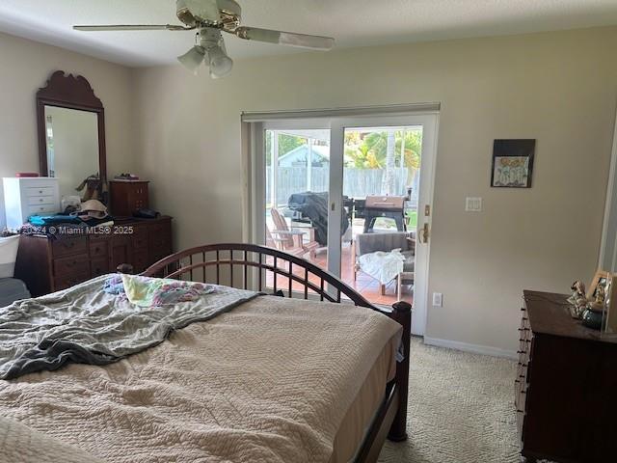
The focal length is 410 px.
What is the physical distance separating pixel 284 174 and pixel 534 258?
2294 millimetres

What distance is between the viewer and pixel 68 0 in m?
2.53

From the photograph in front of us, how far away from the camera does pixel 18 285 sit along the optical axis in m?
2.99

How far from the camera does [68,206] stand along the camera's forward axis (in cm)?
363

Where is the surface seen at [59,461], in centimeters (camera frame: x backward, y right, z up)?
(-82, -50, -46)

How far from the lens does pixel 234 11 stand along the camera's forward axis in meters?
1.78

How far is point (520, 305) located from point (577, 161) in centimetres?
113

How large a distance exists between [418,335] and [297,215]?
158 cm

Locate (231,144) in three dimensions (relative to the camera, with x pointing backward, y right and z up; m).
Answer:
(-3.99, -0.74, 0.84)

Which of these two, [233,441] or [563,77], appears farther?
[563,77]

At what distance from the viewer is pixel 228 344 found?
5.38 ft

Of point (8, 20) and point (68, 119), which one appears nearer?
point (8, 20)

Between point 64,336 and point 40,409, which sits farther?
point 64,336

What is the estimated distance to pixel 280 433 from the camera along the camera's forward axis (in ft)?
3.56

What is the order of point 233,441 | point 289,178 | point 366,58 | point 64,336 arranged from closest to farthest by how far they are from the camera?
point 233,441, point 64,336, point 366,58, point 289,178

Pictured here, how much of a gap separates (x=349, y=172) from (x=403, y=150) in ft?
1.66

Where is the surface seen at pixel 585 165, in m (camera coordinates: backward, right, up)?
(-2.91, 1.95, 0.47)

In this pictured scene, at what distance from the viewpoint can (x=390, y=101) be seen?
3361mm

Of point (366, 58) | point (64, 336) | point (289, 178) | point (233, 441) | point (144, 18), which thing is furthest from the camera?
point (289, 178)

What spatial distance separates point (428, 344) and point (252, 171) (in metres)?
2.29

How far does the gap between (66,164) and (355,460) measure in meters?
3.56

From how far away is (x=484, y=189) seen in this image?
3180 millimetres

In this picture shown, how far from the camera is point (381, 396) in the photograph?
182cm
